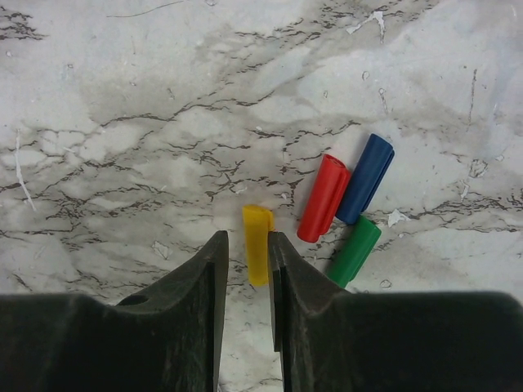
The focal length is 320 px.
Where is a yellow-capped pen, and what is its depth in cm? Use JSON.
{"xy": [258, 220], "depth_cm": 15.9}
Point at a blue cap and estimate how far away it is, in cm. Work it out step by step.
Position in the image: (377, 157)
Edge pixels: (344, 221), (384, 140)
Size in pixels = √((384 − 344)² + (221 − 140)²) = 90 px
Actual size ≈ 4.1 cm
Depth = focal length × actual size ÷ size in pixels = 320 × 4.1 ÷ 90 = 14.6 cm
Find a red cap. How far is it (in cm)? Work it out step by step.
Position in the image: (333, 177)
Edge pixels: (310, 242), (339, 160)
Size in pixels = √((339 − 310)² + (242 − 160)²) = 87 px
Actual size ≈ 4.1 cm
Depth = focal length × actual size ÷ size in pixels = 320 × 4.1 ÷ 87 = 15.1 cm
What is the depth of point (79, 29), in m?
0.144
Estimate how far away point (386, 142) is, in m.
0.138
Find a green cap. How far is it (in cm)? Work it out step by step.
Position in the image: (351, 257)
Edge pixels: (344, 246), (365, 259)
Size in pixels = √((365 − 344)² + (259 − 246)²) = 25 px
Actual size ≈ 1.2 cm
Depth = focal length × actual size ÷ size in pixels = 320 × 1.2 ÷ 25 = 15.4 cm
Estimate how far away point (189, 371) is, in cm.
7.1
